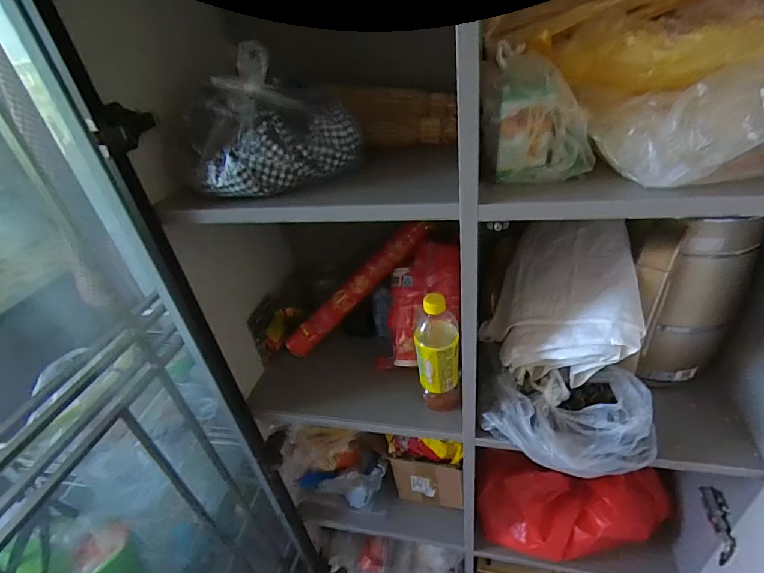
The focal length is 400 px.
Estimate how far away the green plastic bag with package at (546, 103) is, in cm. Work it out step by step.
Edge pixels: (504, 41), (504, 183)
Actual size ≈ 14.1 cm
Size in pixels = 183 − 41 = 142 px
Distance from the camera = focal length × actual size ÷ size in pixels = 400 × 14.1 ÷ 142 = 39.7 cm
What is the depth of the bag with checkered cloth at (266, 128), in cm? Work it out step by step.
Edge pixels: (190, 127), (359, 128)
Actual size ≈ 20.1 cm
Size in pixels = √((359 − 190)² + (128 − 127)²) = 169 px
Distance from the camera = focal length × actual size ÷ size in pixels = 400 × 20.1 ÷ 169 = 47.6 cm
